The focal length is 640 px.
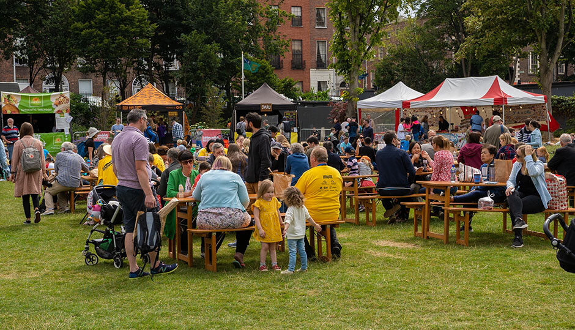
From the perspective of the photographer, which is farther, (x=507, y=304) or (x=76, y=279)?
(x=76, y=279)

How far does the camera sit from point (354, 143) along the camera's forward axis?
69.0 ft

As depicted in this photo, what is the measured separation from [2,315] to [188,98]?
3381cm

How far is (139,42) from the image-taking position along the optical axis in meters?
35.9

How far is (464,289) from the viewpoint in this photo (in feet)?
20.7

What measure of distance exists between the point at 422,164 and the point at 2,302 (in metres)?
7.93

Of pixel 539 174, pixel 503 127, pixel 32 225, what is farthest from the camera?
pixel 503 127

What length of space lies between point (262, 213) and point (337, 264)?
1.15 metres

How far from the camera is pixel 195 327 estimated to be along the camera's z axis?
530 centimetres

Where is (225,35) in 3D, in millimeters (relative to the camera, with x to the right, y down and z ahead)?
(-3714, -7721, 38094)

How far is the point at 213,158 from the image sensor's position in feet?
35.4

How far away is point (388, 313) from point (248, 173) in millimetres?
3962

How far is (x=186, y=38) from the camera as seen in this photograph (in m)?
36.8

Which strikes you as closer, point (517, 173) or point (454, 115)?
point (517, 173)

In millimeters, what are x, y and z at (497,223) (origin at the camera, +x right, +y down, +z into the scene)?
(3454, 958, 10500)

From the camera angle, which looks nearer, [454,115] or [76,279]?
[76,279]

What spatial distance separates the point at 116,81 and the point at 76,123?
1309cm

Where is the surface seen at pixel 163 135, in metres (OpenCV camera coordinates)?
(-4.87, -1.15, 24.92)

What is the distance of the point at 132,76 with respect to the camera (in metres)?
48.4

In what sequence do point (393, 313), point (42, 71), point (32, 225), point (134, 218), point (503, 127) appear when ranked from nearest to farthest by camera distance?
point (393, 313) → point (134, 218) → point (32, 225) → point (503, 127) → point (42, 71)

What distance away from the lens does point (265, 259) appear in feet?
24.6

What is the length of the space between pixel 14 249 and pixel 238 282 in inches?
159

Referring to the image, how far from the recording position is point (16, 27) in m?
36.2
